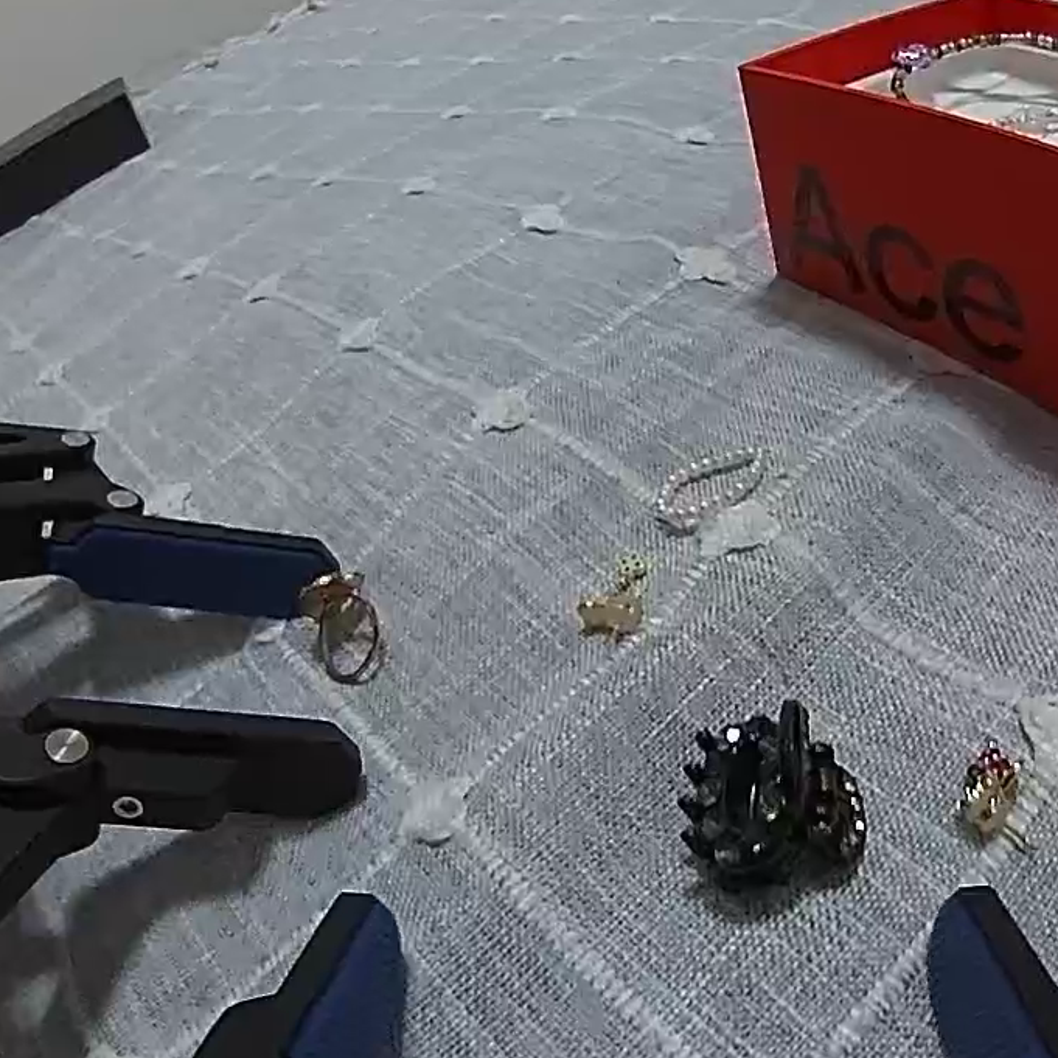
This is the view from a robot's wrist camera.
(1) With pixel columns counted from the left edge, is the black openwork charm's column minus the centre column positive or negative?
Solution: positive
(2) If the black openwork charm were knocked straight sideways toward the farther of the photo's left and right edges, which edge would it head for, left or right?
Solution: left
